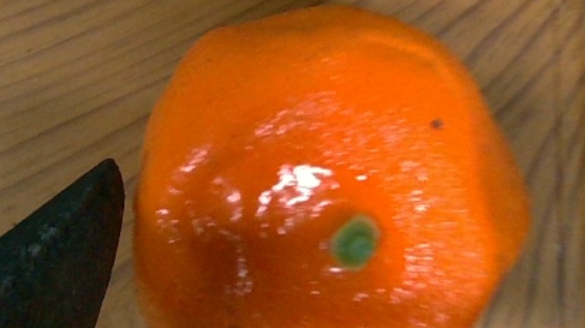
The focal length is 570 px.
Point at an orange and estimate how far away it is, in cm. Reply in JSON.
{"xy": [332, 207], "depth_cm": 8.1}
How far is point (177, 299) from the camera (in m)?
0.083
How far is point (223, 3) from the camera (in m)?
0.139
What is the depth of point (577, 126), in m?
0.148
